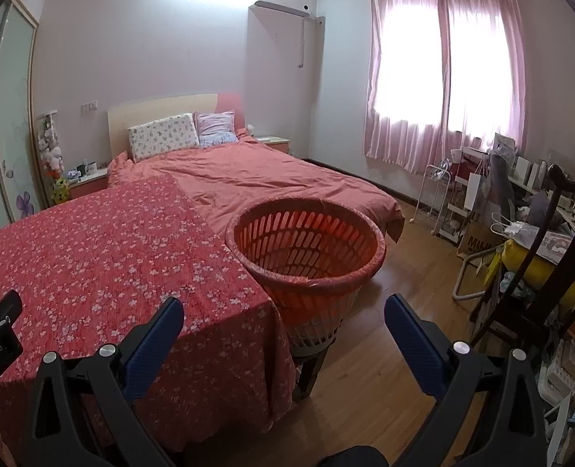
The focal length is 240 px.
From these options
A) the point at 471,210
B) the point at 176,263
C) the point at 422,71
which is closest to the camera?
the point at 176,263

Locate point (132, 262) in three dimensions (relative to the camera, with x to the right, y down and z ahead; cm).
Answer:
(-21.7, 4.1, 28.8)

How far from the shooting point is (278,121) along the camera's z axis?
285.6 cm

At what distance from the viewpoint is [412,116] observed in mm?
1969

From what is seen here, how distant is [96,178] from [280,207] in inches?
77.10

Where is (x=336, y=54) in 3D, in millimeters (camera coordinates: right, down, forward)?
(630, -2274, 2420)

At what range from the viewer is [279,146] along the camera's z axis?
8.547ft

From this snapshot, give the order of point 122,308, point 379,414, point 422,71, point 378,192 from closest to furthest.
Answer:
point 122,308, point 379,414, point 378,192, point 422,71

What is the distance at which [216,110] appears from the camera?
223.1 cm

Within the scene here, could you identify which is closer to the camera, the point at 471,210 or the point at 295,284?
the point at 295,284

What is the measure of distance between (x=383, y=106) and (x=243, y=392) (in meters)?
2.704

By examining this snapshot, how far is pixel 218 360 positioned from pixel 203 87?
2635 mm

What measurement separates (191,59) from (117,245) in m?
2.486

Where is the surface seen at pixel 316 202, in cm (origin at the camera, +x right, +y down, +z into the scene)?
(6.1, -6.6, 50.9)

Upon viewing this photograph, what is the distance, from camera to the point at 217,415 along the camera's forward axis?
307 mm

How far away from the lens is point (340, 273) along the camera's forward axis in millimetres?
523

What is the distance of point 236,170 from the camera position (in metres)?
1.519

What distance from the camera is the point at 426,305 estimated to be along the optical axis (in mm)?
1155

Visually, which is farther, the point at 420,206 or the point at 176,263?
the point at 420,206

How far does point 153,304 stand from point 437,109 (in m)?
2.480

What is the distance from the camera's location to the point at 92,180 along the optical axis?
1.530m

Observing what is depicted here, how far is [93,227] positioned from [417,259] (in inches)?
68.54

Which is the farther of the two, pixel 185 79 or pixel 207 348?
pixel 185 79
